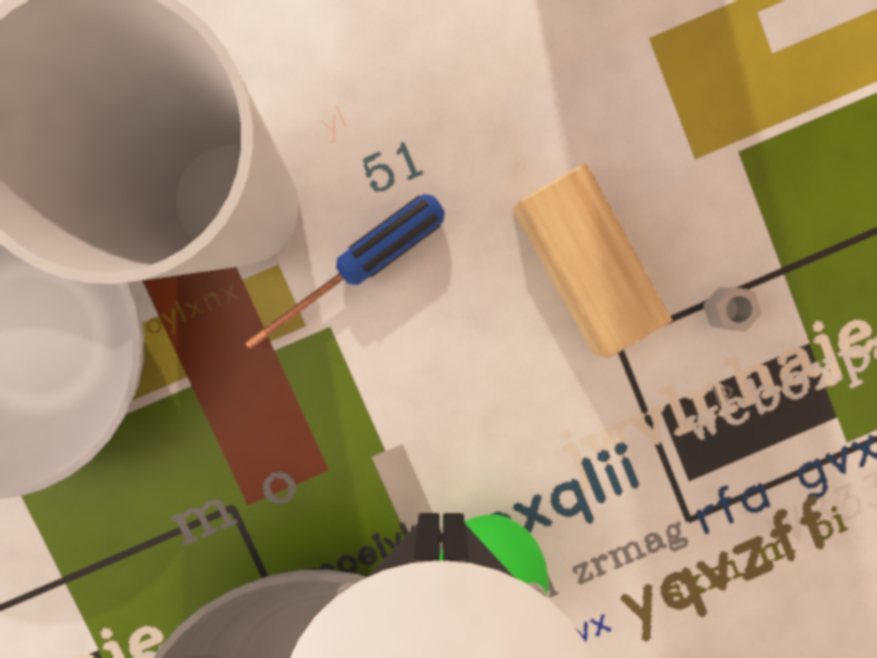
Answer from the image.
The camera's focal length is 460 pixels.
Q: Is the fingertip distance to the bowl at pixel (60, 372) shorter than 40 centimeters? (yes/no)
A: yes
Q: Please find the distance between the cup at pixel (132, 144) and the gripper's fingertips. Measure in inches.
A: Around 7 inches to the cup at pixel (132, 144).
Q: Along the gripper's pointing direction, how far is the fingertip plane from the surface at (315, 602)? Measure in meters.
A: 0.06 meters along the approach axis.
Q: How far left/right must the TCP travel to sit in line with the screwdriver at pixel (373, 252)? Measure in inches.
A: Looks like 1 inch left.
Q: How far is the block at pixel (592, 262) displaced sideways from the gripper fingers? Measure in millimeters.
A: Should be 66 millimeters right.
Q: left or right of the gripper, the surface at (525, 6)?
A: For the surface at (525, 6), it's right.
